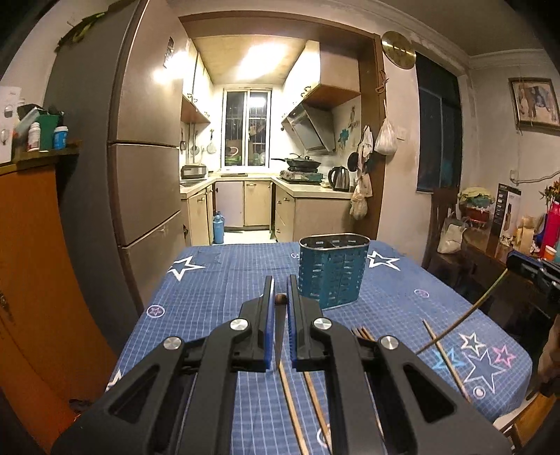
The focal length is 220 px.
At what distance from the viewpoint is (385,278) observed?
534 mm

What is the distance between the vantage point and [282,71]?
232.3cm

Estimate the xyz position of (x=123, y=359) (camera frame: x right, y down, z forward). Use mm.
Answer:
(-264, 214, 237)

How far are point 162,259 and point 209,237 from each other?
5.156ft

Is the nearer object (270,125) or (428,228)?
(428,228)

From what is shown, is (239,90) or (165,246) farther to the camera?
(239,90)

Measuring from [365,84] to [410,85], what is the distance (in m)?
0.377

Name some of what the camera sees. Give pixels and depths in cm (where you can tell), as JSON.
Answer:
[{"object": "teal perforated utensil holder", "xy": [333, 271], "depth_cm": 39.4}, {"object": "orange cabinet", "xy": [31, 265]}, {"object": "cluttered side table", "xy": [490, 238]}, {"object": "chopstick", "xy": [279, 336]}, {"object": "tall fridge", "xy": [147, 157], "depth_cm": 67.8}]

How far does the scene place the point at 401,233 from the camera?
5.002 feet

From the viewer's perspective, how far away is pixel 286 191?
1927mm

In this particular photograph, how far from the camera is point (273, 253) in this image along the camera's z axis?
691mm

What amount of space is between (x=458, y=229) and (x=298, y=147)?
254.8cm

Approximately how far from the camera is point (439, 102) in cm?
131.8

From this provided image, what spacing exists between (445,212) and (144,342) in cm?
212.9

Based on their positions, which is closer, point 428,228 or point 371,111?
point 371,111

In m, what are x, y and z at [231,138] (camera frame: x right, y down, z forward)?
(-0.798, -1.501, 3.189)

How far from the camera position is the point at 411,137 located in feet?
4.247

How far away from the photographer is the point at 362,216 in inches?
58.42
